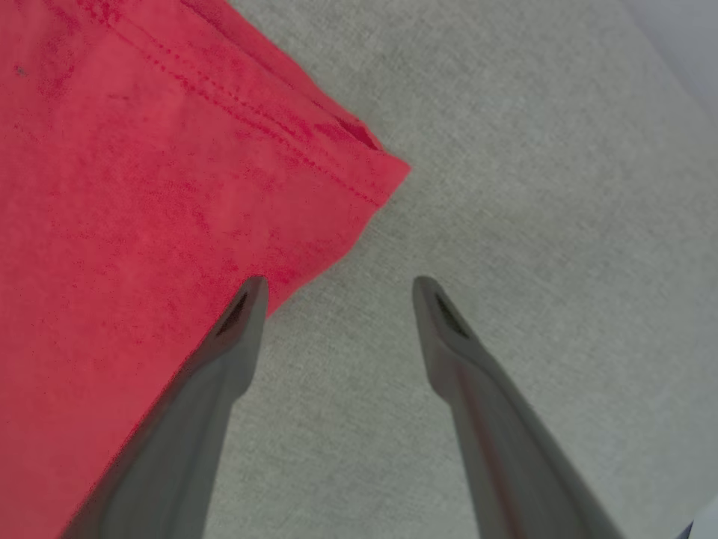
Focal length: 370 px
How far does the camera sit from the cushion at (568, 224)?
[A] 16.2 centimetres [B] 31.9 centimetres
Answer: A
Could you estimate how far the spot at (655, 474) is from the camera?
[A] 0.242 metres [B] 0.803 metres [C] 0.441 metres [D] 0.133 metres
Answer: A
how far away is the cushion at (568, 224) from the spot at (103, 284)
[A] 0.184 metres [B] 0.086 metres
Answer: A
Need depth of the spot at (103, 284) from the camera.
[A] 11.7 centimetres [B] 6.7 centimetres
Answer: A
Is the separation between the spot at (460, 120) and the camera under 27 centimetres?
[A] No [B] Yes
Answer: B
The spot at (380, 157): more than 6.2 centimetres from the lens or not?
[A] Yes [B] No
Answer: A
